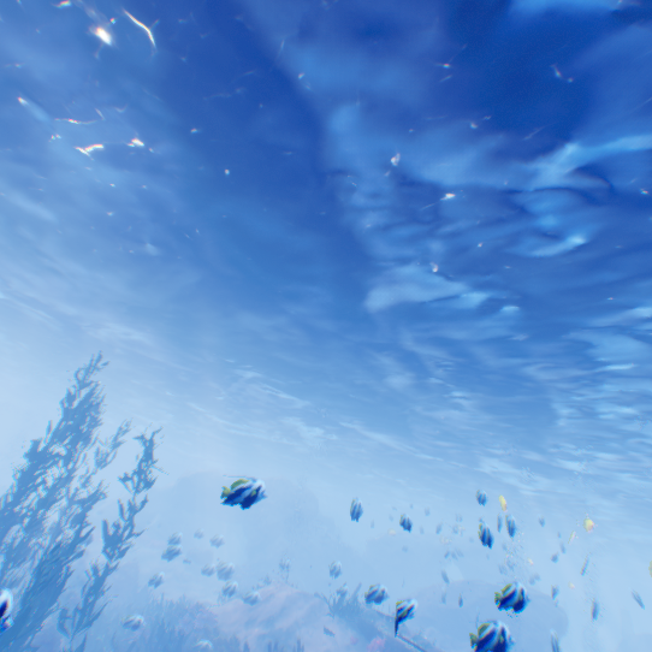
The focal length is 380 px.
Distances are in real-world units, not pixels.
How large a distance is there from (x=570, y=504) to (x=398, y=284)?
3041 cm

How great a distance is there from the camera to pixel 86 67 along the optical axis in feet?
26.9

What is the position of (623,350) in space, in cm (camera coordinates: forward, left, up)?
(1150, -919, -77)

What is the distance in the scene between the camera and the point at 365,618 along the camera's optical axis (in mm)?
16281

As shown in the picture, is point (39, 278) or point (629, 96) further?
point (39, 278)

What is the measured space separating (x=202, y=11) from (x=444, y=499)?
47.6 m

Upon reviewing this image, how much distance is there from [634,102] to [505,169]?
210 centimetres

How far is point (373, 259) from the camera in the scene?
10.9 m

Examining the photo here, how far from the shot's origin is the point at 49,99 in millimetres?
9137

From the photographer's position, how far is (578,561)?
65.3m

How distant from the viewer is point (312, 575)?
32.1m

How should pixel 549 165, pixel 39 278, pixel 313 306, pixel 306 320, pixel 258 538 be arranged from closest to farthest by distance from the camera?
pixel 549 165 < pixel 313 306 < pixel 306 320 < pixel 39 278 < pixel 258 538

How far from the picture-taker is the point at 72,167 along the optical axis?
11.0m

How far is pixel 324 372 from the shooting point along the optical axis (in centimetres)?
1925

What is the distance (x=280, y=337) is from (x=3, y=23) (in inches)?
472

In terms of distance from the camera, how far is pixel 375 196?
9.00 meters

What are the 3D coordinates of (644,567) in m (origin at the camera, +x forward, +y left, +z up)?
(51.59, -44.49, -33.70)

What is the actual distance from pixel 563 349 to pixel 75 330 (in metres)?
25.3

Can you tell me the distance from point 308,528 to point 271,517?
357cm

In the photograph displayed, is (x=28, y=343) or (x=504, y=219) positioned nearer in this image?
(x=504, y=219)

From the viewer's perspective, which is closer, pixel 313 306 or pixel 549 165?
pixel 549 165

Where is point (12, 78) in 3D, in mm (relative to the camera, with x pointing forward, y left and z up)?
(8925, 6953, 5495)

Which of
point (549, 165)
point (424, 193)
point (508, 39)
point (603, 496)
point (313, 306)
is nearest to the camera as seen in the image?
point (508, 39)
